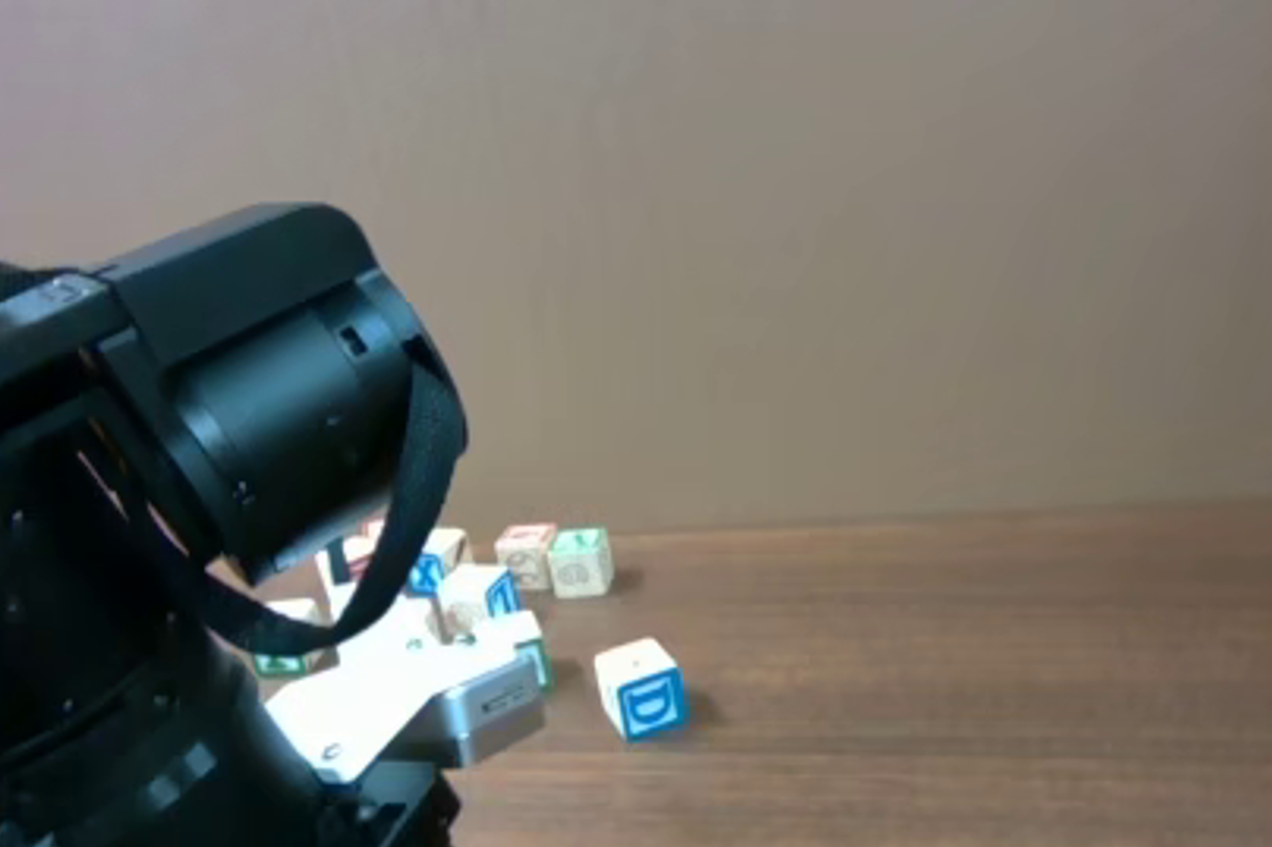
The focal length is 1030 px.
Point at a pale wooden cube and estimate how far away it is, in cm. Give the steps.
Position in the image: (640, 691)
Edges: (628, 643), (654, 731)
Size in pixels = √((654 - 628)² + (731 - 643)²) = 92 px
Physical size ≈ 4.1 cm
Depth = focal length × physical size / size in pixels = 1030 × 4.1 / 92 = 45.9 cm
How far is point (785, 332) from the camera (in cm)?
59.9
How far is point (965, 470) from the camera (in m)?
0.62
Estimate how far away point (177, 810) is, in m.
0.20
